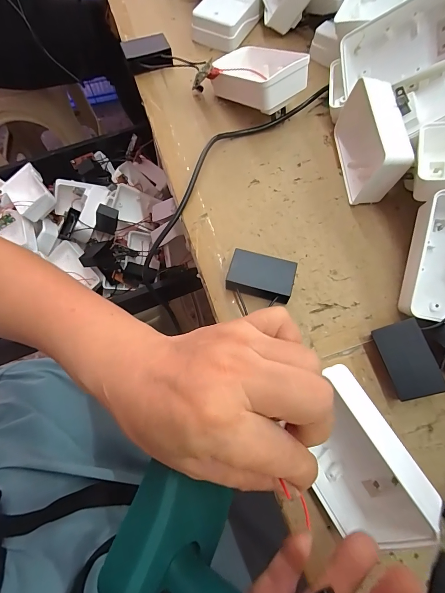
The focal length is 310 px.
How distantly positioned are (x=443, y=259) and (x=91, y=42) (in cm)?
82.5

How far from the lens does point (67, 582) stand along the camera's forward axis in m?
0.265

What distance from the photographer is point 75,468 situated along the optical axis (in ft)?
1.014

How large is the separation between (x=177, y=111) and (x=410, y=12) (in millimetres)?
212

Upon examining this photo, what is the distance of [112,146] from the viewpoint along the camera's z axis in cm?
58.5

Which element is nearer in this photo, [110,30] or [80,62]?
[110,30]

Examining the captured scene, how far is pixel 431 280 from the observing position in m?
0.231

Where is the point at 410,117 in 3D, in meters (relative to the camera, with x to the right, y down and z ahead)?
(0.146, -0.140, 0.241)

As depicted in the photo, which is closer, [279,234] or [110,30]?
[279,234]

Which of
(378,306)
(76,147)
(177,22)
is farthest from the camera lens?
(76,147)

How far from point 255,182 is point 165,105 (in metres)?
0.137

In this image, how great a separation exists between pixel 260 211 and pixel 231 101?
13.2 cm

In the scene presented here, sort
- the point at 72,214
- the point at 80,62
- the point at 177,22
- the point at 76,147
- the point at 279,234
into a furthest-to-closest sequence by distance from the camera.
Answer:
the point at 80,62 → the point at 76,147 → the point at 72,214 → the point at 177,22 → the point at 279,234

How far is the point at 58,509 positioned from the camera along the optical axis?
0.283m

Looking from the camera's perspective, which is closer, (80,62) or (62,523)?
(62,523)

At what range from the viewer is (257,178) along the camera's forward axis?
28.1cm

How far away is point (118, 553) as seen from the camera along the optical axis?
164mm

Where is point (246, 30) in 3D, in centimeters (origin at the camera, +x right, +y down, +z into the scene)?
(2.7, -30.2, 34.9)

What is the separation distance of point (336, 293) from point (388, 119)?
0.138 m

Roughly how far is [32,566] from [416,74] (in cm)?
49.7

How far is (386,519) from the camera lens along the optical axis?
177 millimetres

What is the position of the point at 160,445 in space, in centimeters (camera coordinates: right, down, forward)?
(-2.9, 6.8, 14.2)

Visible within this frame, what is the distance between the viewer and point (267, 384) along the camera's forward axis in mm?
135
